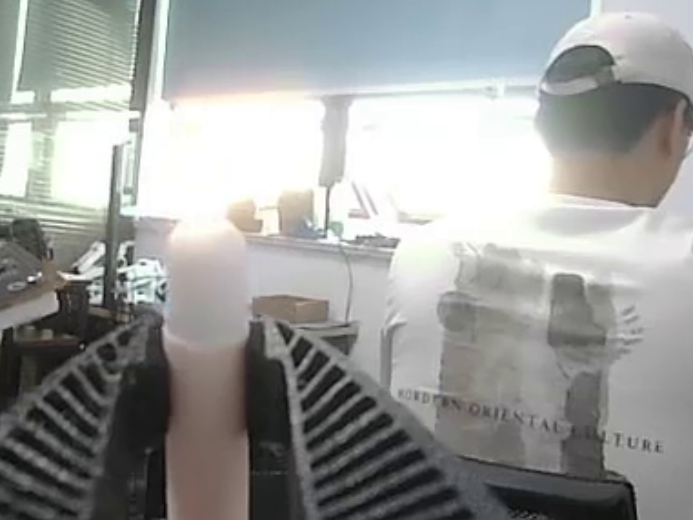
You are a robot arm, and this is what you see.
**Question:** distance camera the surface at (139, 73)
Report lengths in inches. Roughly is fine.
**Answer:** 135 inches

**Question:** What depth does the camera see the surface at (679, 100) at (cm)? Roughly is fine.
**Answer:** 86 centimeters

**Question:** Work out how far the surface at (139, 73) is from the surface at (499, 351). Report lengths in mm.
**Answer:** 2940 millimeters

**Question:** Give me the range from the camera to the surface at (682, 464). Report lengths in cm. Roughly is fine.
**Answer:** 77 centimeters

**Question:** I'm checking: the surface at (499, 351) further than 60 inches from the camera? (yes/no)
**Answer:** no

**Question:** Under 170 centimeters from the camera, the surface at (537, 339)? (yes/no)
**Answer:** yes

